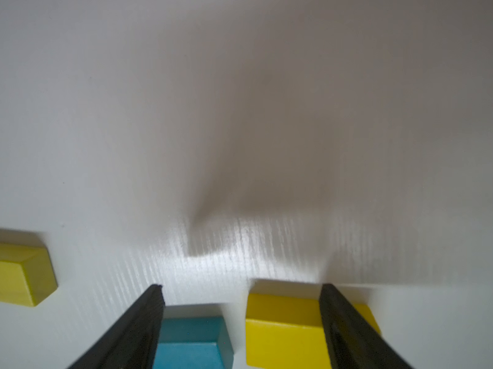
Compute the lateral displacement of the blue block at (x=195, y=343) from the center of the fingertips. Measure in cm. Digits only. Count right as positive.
-2.2
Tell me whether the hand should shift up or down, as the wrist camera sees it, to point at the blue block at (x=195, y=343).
down
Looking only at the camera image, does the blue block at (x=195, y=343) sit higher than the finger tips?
no
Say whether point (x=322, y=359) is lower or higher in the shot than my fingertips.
lower
